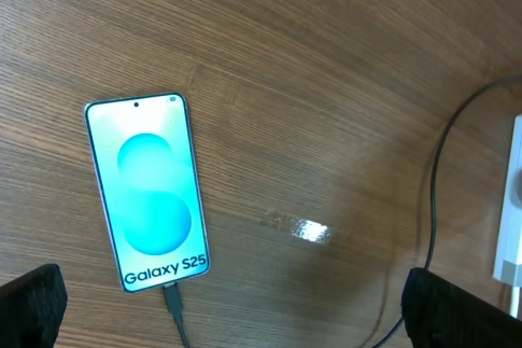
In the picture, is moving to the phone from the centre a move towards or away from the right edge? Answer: away from
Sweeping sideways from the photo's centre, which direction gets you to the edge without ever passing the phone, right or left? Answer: right
